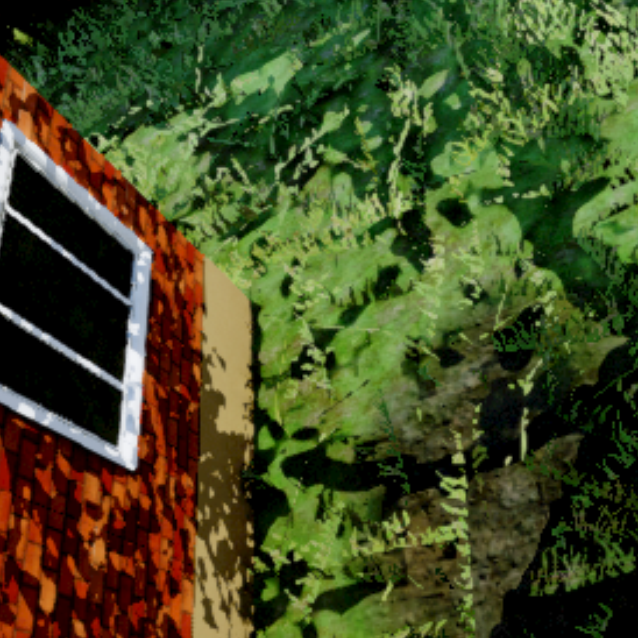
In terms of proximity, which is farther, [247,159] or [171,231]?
[247,159]

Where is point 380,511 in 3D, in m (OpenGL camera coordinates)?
(0.50, -1.56, -5.84)

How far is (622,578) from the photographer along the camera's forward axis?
15.2 ft

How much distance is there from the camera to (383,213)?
7.53m

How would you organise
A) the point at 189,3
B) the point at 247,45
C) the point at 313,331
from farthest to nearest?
the point at 189,3 > the point at 247,45 > the point at 313,331

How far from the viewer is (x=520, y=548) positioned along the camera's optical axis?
510 cm

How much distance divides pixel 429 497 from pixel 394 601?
871 mm

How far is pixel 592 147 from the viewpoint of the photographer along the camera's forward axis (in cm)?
639

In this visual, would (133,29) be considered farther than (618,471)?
Yes

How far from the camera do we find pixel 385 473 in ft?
19.0

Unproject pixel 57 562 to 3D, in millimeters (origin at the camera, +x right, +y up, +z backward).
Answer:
(-1546, -1458, -4397)

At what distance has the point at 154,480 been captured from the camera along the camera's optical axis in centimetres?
546

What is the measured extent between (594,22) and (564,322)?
322cm

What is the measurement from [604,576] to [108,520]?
3.36m

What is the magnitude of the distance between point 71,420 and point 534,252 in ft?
12.9

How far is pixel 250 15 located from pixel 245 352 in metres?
5.18

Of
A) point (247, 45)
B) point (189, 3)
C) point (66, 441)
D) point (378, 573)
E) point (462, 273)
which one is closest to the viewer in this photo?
point (66, 441)

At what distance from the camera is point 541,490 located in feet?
17.3

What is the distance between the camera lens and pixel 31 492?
4.45 meters

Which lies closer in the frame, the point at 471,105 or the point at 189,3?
the point at 471,105

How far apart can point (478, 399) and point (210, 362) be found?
7.80 feet

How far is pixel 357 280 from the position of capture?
23.8 feet

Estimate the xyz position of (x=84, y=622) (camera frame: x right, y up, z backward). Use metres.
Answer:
(-1.41, -1.84, -4.39)
